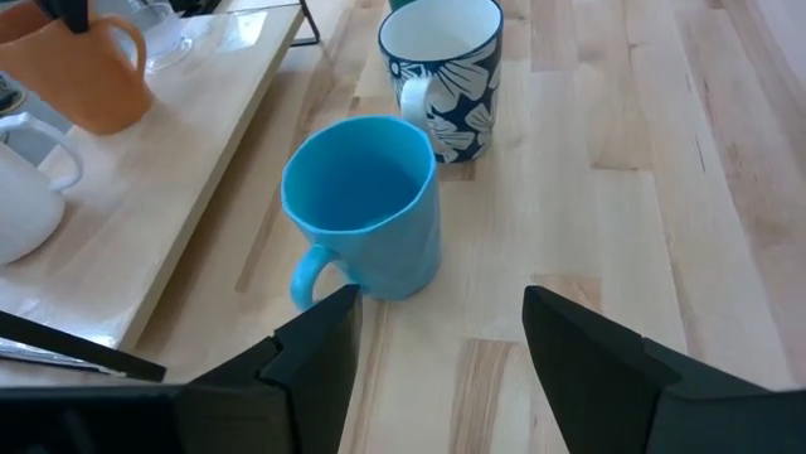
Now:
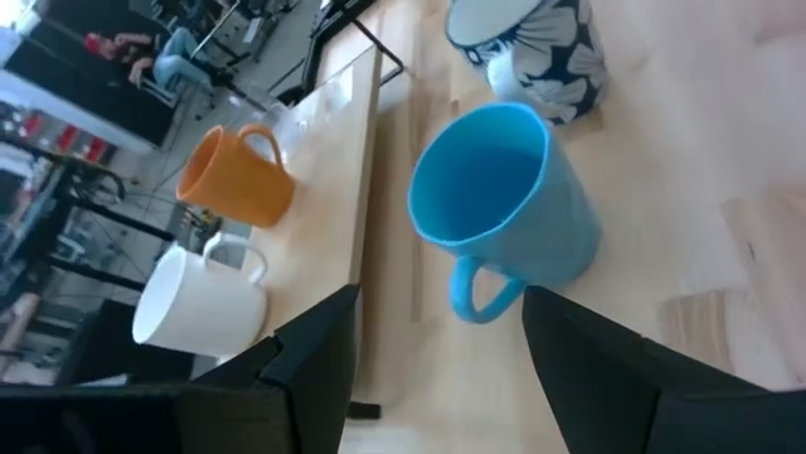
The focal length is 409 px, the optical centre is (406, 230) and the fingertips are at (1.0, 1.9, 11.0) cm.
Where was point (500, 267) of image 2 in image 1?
[346, 267]
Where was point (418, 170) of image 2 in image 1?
[303, 149]
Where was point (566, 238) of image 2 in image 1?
[413, 262]
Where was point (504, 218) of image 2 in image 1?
[369, 225]
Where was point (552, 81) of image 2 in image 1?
[449, 122]
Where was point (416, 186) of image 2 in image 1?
[295, 162]
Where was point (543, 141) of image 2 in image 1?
[427, 172]
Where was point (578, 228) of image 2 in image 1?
[425, 256]
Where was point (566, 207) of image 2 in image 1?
[423, 235]
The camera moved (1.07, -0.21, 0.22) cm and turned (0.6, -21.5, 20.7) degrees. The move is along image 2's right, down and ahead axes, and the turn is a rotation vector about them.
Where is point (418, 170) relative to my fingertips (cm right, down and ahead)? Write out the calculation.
Same point in image 1: (303, 149)
Lens distortion: small
Without the rotation = (303, 149) rotated by (-0.6, 21.5, -20.7) degrees = (435, 169)
Shift in x = 435 - 418 = 17 px
Pixels from centre = 435 - 406 = 29 px
Depth = (focal length * move right - pixels from centre * move ahead) / shift = (409 * 1.07 - 29 * 0.22) / 17 = (437.63 - 6.38) / 17 = 431.25 / 17 = 25.4 cm
Right of the camera = (x - centre x) * depth / focal length = (418 - 406) * 25.4 / 409 = 0.7 cm
Down from the camera = (y - centre y) * depth / focal length = (170 - 230) * 25.4 / 409 = -3.7 cm
From the fingertips = (right, down, depth) - fingertips = (0.7, -3.7, 25.4) - (1.0, 1.9, 11.0) = (-0.3, -5.6, 14.4) cm
Would closing now pinch that exact spot? no
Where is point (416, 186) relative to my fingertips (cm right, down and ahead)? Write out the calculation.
Same point in image 1: (295, 162)
Lens distortion: small
Without the rotation = (295, 162) rotated by (-0.6, 21.5, -20.7) degrees = (433, 184)
Shift in x = 433 - 416 = 17 px
Pixels from centre = 433 - 406 = 27 px
Depth = (focal length * move right - pixels from centre * move ahead) / shift = (409 * 1.07 - 27 * 0.22) / 17 = (437.63 - 5.94) / 17 = 431.69 / 17 = 25.4 cm
Right of the camera = (x - centre x) * depth / focal length = (416 - 406) * 25.4 / 409 = 0.6 cm
Down from the camera = (y - centre y) * depth / focal length = (186 - 230) * 25.4 / 409 = -2.7 cm
From the fingertips = (right, down, depth) - fingertips = (0.6, -2.7, 25.4) - (1.0, 1.9, 11.0) = (-0.4, -4.6, 14.4) cm
Would closing now pinch that exact spot? no
